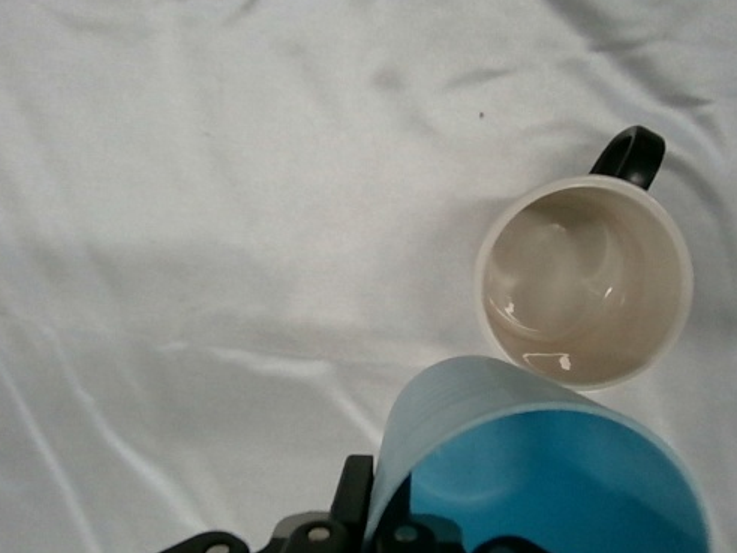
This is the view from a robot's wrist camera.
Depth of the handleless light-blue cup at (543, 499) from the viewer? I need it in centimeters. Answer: Relative to the camera, the handleless light-blue cup at (543, 499) sits at a depth of 19 cm.
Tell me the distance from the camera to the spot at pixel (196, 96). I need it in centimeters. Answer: The range from the camera to the spot at pixel (196, 96) is 34 cm.
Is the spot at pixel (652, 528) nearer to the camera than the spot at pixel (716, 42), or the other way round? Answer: For the spot at pixel (716, 42) versus the spot at pixel (652, 528), closer to the camera is the spot at pixel (652, 528).
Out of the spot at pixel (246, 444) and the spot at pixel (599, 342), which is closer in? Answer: Of the spot at pixel (246, 444) and the spot at pixel (599, 342), nearest the camera position is the spot at pixel (599, 342).
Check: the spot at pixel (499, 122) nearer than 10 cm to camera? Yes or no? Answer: no
